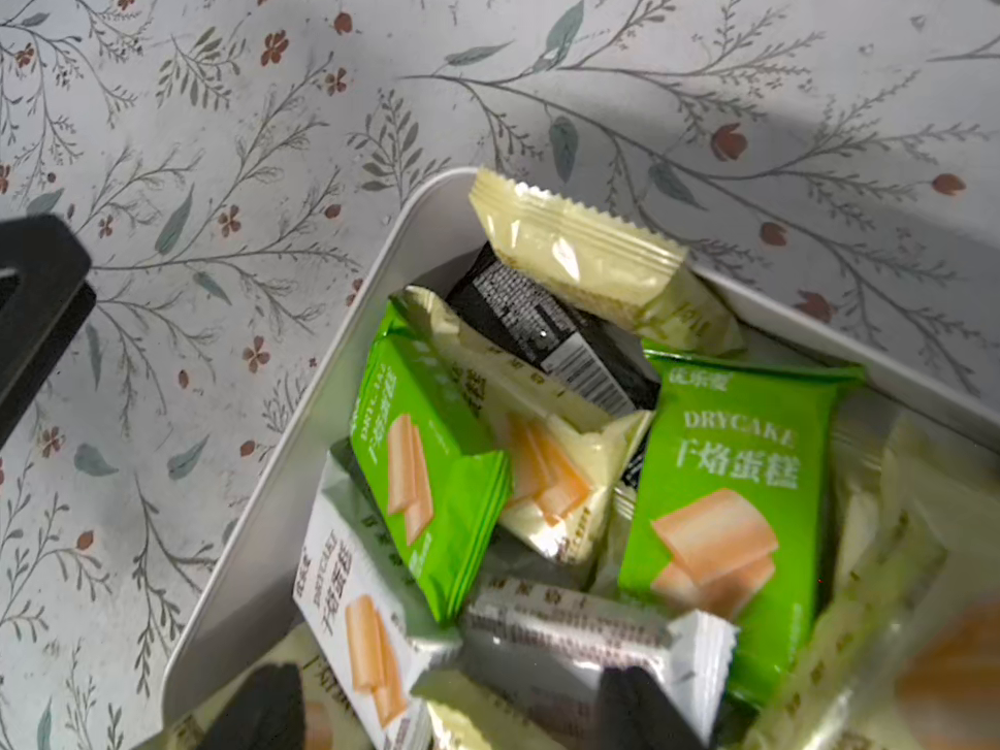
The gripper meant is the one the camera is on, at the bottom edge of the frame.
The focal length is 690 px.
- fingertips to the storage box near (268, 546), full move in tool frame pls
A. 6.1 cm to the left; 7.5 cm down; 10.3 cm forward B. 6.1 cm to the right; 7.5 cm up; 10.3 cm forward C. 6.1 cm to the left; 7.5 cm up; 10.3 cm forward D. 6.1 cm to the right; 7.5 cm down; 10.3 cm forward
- A
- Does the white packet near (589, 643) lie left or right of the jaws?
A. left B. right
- B
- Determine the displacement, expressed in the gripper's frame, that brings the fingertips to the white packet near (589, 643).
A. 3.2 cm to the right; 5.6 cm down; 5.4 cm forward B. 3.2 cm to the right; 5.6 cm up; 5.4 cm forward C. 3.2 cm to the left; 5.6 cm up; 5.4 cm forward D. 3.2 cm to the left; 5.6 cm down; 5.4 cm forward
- A
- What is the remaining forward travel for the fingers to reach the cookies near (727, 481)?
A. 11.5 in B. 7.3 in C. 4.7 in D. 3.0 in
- D
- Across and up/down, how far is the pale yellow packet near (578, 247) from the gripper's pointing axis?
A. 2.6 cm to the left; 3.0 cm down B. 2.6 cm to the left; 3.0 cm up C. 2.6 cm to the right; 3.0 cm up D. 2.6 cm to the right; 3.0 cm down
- C
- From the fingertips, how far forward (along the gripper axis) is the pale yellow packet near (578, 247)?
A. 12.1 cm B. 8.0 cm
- B
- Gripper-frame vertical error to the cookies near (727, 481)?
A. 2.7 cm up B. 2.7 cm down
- B
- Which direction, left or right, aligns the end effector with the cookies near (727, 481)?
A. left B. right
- B
